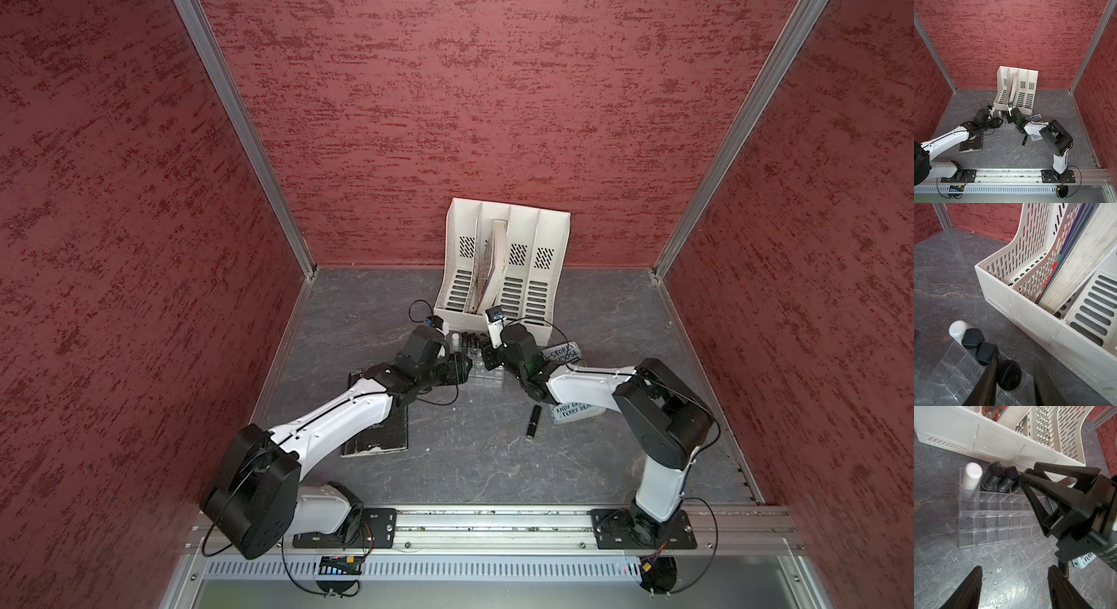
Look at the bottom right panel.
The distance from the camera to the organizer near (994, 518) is 8.8 in.
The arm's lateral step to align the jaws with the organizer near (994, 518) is 1.6 in left.
